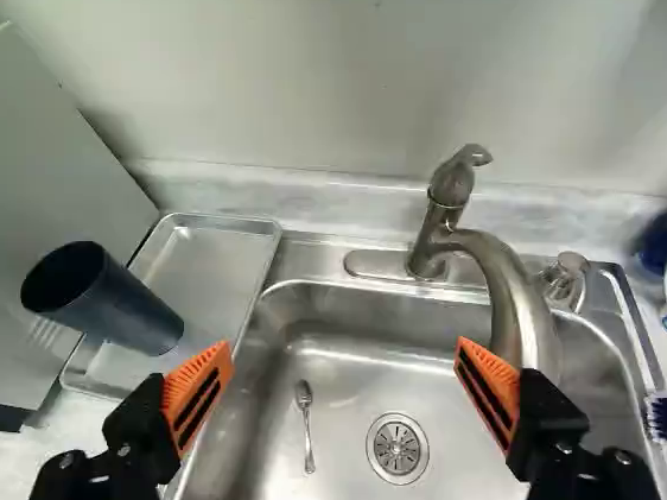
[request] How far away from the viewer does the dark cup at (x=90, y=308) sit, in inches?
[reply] Somewhere near 11.3 in.
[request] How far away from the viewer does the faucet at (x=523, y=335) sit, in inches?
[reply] Somewhere near 8.0 in.
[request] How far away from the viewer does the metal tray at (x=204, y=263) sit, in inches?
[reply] Somewhere near 19.7 in.
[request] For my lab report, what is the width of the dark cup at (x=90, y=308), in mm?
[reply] About 82 mm.
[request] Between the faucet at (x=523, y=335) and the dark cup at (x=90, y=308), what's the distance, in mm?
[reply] About 395 mm.
